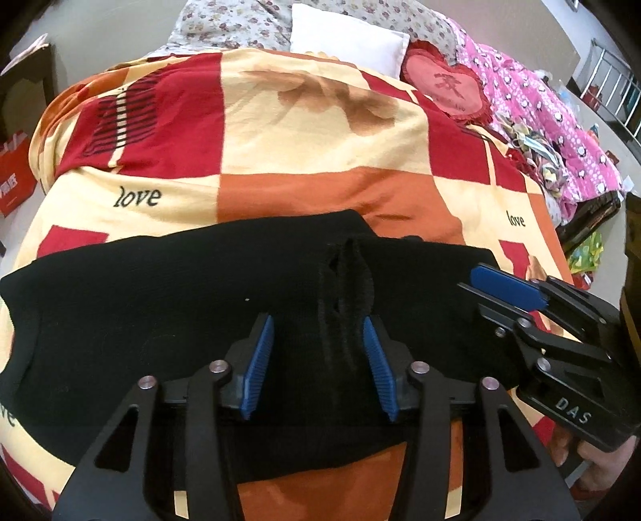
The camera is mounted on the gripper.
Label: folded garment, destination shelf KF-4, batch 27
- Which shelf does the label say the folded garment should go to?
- The label says it should go to shelf KF-4.
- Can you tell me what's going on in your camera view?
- A black garment is spread on a bed with a colourful patchwork-style cover, with black and blue grippers in front of it and pillows and a pink patterned cloth at the far end.
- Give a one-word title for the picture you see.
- Bedroom
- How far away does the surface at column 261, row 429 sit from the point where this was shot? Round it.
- 9 cm
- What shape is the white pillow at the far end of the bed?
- It looks roughly rectangular.
